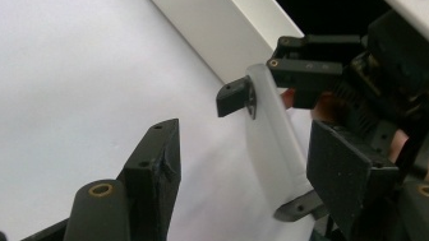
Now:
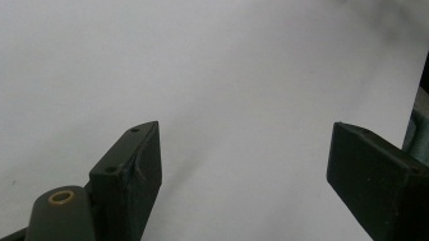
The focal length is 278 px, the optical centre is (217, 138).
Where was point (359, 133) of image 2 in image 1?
on the gripper
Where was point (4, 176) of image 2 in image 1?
out of view
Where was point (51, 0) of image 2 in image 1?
[6, 193]
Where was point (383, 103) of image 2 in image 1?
out of view
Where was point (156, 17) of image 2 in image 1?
hidden
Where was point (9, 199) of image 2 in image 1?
out of view
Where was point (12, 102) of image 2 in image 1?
out of view
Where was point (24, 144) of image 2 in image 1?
out of view
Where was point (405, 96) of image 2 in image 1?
[301, 239]
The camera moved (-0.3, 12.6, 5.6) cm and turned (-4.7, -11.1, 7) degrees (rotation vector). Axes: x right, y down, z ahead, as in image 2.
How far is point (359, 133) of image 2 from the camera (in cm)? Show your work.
In image 1: it moves with the camera, so can't triangulate
Depth by eye ≈ 9.0 cm
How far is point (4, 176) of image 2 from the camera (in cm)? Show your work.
In image 1: out of view, so can't triangulate
Depth by eye ≈ 12.7 cm
